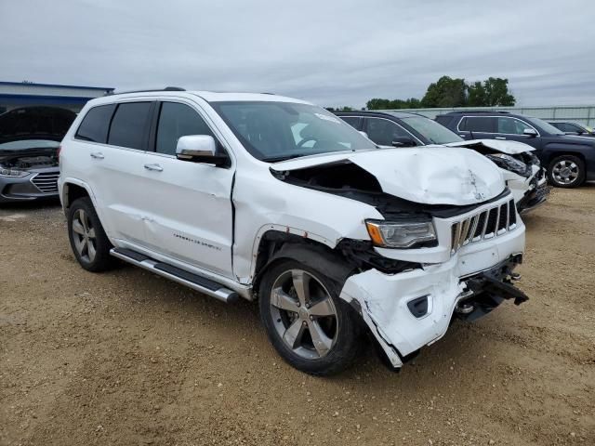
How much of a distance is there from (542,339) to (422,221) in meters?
1.68

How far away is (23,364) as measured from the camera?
3.36 m

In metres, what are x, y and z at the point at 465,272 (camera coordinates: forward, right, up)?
(2.99, 1.05, -0.31)

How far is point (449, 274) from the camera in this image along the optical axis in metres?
2.84

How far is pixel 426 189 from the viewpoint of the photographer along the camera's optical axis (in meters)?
2.80

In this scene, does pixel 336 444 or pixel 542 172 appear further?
pixel 542 172

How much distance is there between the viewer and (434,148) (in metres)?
3.48

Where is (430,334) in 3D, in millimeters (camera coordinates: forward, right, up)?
(2641, 739, -620)

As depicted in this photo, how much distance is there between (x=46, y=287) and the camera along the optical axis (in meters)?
4.79

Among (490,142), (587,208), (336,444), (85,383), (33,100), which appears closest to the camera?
(336,444)

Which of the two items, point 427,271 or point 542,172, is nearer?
point 427,271

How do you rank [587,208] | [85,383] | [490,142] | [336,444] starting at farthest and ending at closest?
[587,208] > [490,142] > [85,383] > [336,444]

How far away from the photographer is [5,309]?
424 cm

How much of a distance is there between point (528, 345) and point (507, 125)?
9310 millimetres

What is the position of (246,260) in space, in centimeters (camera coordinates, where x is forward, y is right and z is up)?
(334, -35, -26)

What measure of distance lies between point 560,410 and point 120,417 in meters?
2.60

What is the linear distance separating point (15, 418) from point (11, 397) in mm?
250

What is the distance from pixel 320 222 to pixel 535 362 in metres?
1.88

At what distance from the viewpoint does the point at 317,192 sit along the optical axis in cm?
295

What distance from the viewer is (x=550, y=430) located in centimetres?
267

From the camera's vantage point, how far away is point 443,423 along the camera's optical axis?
108 inches

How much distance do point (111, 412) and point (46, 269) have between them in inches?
121

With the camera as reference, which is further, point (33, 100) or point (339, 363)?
point (33, 100)
